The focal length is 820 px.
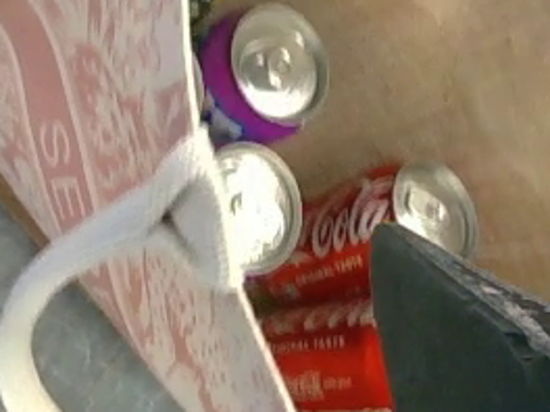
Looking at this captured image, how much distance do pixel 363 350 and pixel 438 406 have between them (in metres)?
0.27

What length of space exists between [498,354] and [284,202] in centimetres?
26.1

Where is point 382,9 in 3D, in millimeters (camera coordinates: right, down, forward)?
(53, -99, 416)

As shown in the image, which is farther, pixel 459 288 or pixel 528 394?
pixel 459 288

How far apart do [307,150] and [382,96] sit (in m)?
0.06

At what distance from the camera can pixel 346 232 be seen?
1.343 feet

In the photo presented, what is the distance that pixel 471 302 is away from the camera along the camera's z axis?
0.11m

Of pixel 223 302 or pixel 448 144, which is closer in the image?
pixel 223 302

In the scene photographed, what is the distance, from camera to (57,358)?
1.338 ft

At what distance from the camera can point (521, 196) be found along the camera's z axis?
403 millimetres

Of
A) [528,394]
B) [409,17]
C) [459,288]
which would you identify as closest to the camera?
[528,394]

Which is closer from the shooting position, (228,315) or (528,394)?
(528,394)

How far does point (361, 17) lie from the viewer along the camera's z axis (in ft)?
1.39

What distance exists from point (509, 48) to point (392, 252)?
0.889 feet

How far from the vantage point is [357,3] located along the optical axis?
0.42 metres

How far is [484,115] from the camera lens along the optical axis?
0.41 m

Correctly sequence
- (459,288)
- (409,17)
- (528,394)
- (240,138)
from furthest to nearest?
(409,17)
(240,138)
(459,288)
(528,394)

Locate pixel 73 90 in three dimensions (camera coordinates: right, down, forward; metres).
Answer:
(-0.065, -0.037, 0.257)

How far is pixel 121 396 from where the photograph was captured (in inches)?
16.76

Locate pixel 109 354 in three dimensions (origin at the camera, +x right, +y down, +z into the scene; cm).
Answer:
(-8.7, 7.8, 42.4)

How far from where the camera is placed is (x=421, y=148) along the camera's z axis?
44.0 centimetres

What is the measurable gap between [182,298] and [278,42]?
0.18 meters

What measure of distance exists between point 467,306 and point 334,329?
29.3 cm
